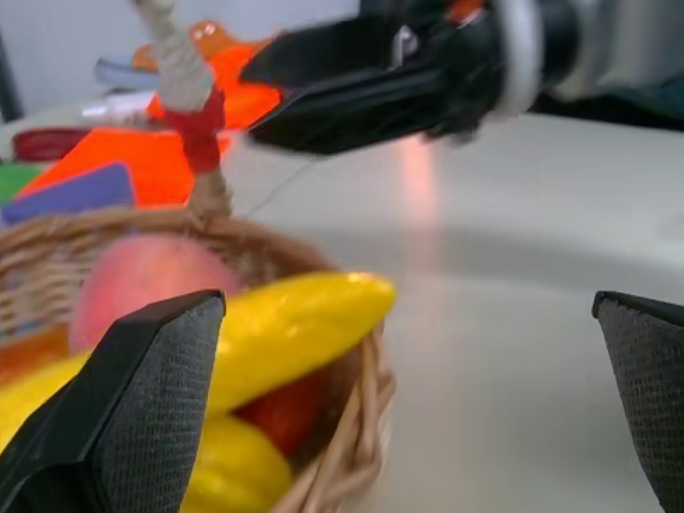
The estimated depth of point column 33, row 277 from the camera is 9.7 in.
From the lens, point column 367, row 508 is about 6.2 in away.
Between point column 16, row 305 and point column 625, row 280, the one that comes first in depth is point column 16, row 305.
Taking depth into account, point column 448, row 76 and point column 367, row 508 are 6.3 in apart.
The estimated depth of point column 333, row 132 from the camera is 9.0 in.
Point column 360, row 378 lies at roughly 6.7 in from the camera.
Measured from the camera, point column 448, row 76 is 8.7 in away.
